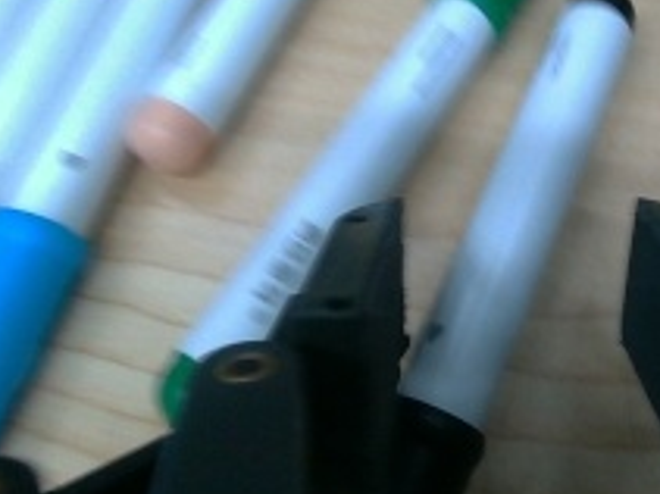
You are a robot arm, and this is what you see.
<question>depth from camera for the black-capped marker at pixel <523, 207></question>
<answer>0.113 meters</answer>
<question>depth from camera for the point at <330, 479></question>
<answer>0.077 meters</answer>
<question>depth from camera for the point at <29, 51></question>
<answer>0.144 meters</answer>
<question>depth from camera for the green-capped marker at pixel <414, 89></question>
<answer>0.128 meters</answer>
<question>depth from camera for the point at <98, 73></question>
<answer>0.140 meters</answer>
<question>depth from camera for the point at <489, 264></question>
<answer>0.109 meters</answer>
